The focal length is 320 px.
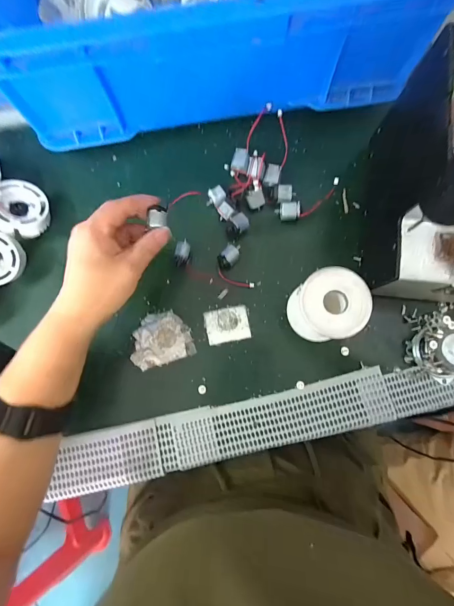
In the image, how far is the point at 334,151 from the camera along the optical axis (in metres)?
0.372

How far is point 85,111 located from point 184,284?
0.658 feet

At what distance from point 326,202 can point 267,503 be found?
0.329 m

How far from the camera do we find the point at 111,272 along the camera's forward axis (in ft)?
0.813

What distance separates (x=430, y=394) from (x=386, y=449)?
0.660 metres

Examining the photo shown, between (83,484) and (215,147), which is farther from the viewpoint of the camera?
(215,147)

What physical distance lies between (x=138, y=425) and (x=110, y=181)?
273 mm

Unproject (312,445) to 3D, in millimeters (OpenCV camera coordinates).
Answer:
(102, 171, 379)

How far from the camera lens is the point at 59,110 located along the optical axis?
31.8 centimetres

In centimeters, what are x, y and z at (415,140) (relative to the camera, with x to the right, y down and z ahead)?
(18.5, -16.0, 31.2)

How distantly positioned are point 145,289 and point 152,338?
0.176 ft

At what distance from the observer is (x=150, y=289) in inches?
13.73

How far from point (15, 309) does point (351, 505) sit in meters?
0.409

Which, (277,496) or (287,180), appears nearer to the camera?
(277,496)

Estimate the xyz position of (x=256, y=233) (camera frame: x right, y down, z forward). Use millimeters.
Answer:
(34, -79, 365)

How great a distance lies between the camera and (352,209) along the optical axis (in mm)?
360

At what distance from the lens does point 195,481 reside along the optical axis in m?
0.343

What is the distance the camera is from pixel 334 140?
37.2 cm

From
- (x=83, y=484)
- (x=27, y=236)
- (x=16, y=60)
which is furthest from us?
(x=27, y=236)

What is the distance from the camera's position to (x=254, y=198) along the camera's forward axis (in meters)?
0.350

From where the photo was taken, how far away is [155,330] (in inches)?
13.41

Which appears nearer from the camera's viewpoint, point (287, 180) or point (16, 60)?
point (16, 60)

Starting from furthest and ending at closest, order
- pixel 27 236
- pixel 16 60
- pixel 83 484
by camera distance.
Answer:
pixel 27 236 > pixel 83 484 > pixel 16 60
